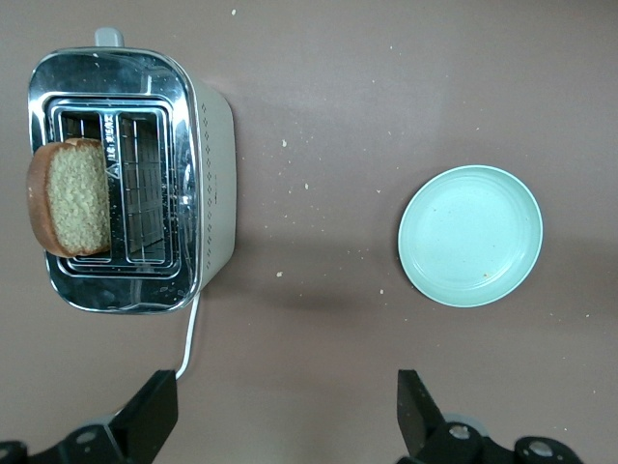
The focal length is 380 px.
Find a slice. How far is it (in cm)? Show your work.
Location: (68, 179)
Edge pixels: (62, 142), (74, 257)
Size in the image = sqrt((74 - 62)**2 + (257 - 142)**2) = 116 px
True size ~ 9.9 cm
Depth = focal length * true size / size in the image = 380 * 9.9 / 116 = 32.4 cm
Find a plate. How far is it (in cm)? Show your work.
Location: (470, 229)
Edge pixels: (399, 236), (542, 236)
Size in the image = 542 - 399 = 143 px
True size ~ 19.6 cm
Depth = focal length * true size / size in the image = 380 * 19.6 / 143 = 52.1 cm
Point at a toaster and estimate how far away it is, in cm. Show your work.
Location: (164, 126)
Edge pixels: (126, 48), (143, 312)
Size in the image = sqrt((143 - 126)**2 + (312 - 48)**2) = 265 px
True size ~ 24.0 cm
Depth = focal length * true size / size in the image = 380 * 24.0 / 265 = 34.4 cm
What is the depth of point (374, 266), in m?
0.539
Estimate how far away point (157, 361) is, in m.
0.571
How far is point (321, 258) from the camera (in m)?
0.537
